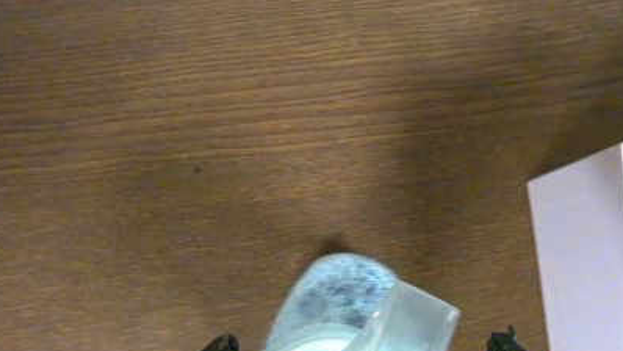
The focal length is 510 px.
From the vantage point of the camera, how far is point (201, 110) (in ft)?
0.921

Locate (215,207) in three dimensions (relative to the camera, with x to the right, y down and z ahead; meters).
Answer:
(-0.049, 0.017, 0.271)

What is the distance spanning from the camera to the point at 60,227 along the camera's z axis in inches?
10.93

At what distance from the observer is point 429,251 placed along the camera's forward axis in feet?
0.841

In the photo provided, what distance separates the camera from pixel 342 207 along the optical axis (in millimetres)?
264

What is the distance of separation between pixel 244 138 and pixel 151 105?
2.14 inches

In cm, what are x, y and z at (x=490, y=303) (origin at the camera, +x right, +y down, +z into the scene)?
(9.1, 6.5, 24.9)

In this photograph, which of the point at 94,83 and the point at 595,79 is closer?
the point at 595,79

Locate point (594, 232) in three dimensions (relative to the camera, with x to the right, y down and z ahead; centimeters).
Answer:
(10.9, 2.2, 18.4)

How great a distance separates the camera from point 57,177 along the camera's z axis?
28.2cm

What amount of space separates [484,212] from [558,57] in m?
0.096

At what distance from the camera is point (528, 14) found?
27.2 centimetres

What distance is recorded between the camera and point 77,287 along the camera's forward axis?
0.271 meters

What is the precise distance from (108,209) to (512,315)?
0.215 m

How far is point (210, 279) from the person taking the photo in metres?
0.265

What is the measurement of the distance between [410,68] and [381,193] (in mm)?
71

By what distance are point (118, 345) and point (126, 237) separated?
5.4cm

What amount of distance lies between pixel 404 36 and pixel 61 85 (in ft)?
0.617

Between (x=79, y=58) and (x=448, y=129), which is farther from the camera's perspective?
(x=79, y=58)

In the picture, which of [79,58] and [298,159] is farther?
[79,58]

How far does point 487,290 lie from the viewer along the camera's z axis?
0.250 meters
